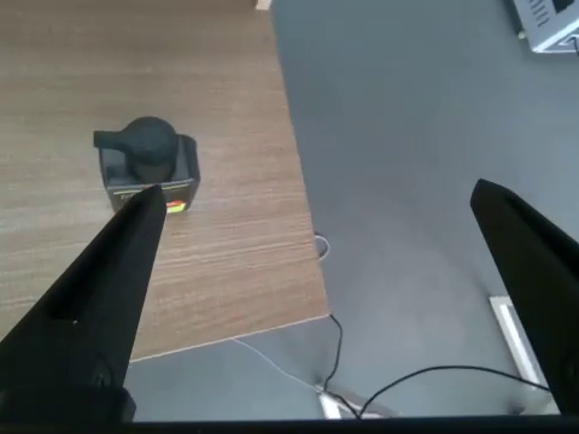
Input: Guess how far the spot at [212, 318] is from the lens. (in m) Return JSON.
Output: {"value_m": 0.352}
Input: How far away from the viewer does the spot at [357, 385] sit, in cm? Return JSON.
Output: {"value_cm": 112.3}
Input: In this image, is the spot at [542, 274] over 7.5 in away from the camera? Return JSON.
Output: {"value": false}
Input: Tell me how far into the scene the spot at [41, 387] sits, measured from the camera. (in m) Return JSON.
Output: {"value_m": 0.063}
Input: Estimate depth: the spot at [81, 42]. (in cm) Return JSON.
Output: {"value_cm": 35.7}
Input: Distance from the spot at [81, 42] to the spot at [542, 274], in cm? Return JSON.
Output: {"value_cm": 40.4}
